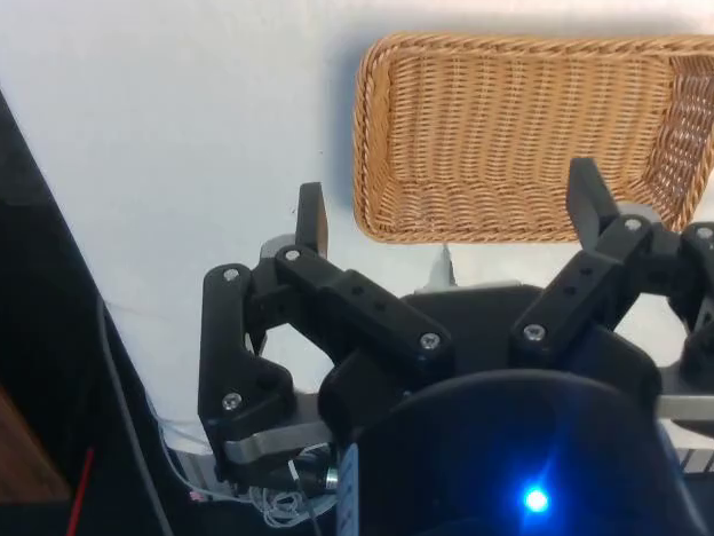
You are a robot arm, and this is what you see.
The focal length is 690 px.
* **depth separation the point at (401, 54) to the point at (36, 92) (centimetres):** 8.1
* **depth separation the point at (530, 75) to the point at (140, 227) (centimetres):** 11.8
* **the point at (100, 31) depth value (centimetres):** 55.2
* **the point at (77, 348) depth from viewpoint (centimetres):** 139.0
